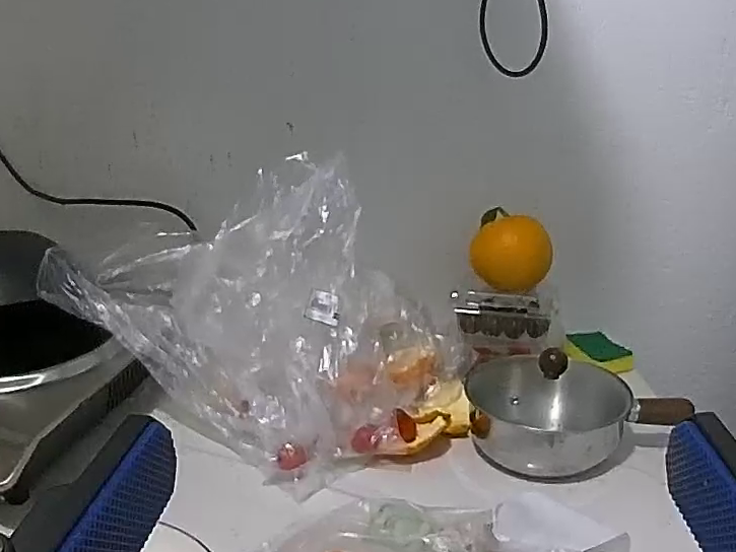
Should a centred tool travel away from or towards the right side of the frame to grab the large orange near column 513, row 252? towards
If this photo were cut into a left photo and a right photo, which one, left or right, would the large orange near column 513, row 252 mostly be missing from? left
